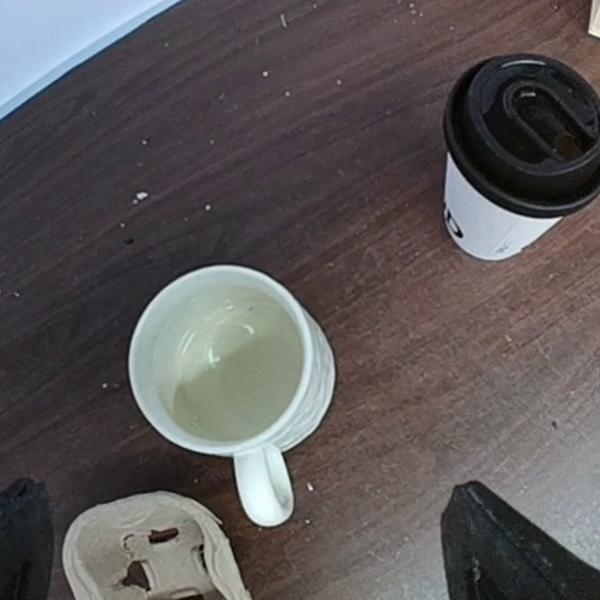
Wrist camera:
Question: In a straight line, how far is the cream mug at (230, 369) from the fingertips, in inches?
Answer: 8 in

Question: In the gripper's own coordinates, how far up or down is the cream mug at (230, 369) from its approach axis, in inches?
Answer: down by 4 in

